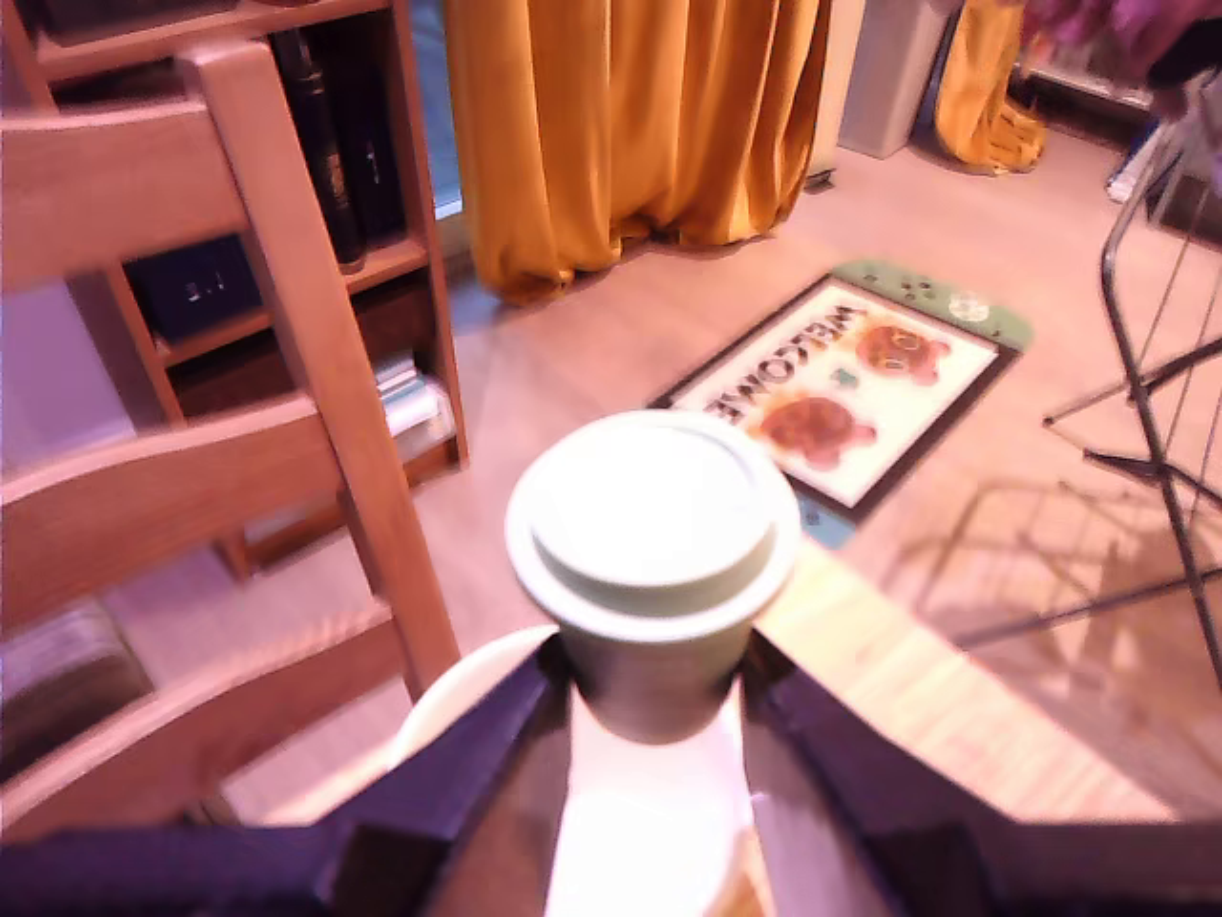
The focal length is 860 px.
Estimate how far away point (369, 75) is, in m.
1.072
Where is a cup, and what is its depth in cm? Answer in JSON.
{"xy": [655, 530], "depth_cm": 10.1}
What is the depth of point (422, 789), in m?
0.083
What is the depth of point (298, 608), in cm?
123.2
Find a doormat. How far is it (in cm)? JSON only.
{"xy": [860, 373], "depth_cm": 165.6}
